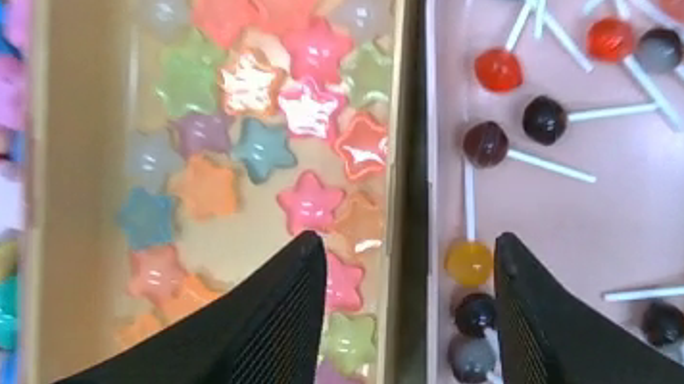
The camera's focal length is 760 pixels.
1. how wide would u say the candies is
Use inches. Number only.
0.7
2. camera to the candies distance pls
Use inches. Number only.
9.4
